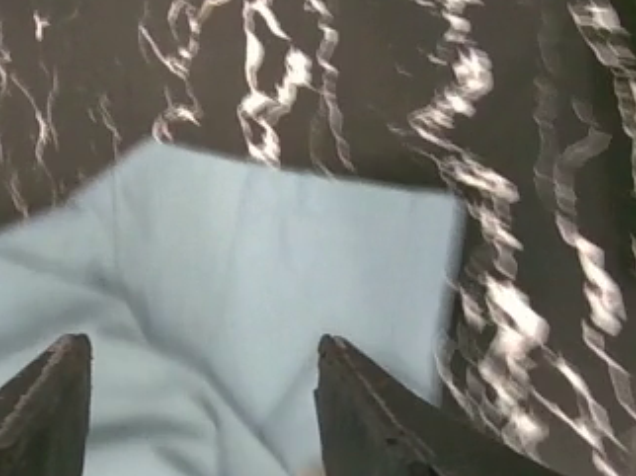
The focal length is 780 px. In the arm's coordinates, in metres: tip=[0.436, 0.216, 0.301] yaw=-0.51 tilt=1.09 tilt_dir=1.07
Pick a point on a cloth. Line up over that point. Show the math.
Cloth: at (204, 267)
Spot straight below the gripper: (220, 402)
Offset right in the image ≈ -0.008 m
Offset up in the image ≈ 0.077 m
Image right, in the arm's axes = (cos(yaw), sin(yaw)) = (cos(-0.51), sin(-0.51)) = (0.873, -0.488)
Image up, in the arm's axes = (-sin(yaw), cos(yaw)) = (0.488, 0.873)
Move = offset right · image right + offset up · image up = -0.008 · (0.873, -0.488) + 0.077 · (0.488, 0.873) = (0.031, 0.071) m
Target = tip + move = (0.436, 0.216) + (0.031, 0.071) = (0.467, 0.287) m
Length of the move = √(0.031² + 0.071²) = 0.077 m
Already lined up (within 0.02 m)? 0.077 ≥ 0.02, so no
